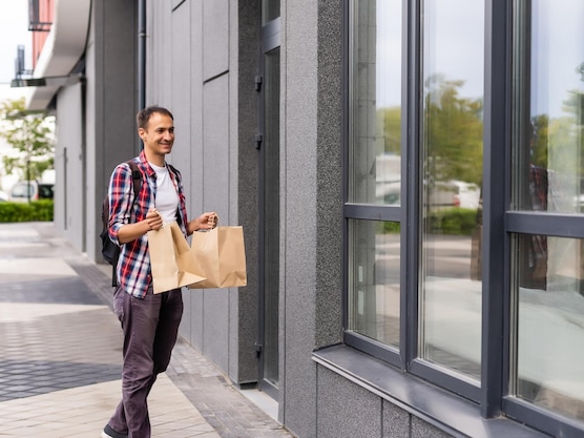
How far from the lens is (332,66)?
5.77 metres

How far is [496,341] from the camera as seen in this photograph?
3884 millimetres

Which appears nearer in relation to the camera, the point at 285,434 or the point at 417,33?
the point at 417,33

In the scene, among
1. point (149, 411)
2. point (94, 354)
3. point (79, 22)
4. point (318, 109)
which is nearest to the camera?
point (318, 109)

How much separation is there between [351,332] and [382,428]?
3.37ft

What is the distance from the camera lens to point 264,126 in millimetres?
7709

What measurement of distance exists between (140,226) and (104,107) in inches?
653

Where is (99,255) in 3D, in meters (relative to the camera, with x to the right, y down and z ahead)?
(-4.21, 0.80, 21.46)

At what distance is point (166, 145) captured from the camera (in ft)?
17.8

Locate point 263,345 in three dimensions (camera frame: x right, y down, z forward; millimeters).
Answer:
(-227, 992, 7752)

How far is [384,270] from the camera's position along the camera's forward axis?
17.2ft

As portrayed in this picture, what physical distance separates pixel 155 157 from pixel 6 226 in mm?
38625

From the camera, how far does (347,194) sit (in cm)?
572

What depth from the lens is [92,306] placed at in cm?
1391

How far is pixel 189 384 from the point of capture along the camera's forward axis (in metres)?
8.00

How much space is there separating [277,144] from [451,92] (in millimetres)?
3219

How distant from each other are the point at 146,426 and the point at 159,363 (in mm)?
364

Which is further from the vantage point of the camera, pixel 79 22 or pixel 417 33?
pixel 79 22

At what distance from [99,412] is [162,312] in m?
1.76

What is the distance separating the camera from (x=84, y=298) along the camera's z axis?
14.8 meters

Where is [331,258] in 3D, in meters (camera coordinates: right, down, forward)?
(0.23, 0.23, 5.75)

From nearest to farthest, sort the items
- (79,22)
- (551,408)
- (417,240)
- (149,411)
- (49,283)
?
(551,408) < (417,240) < (149,411) < (49,283) < (79,22)

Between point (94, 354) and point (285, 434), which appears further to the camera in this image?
point (94, 354)
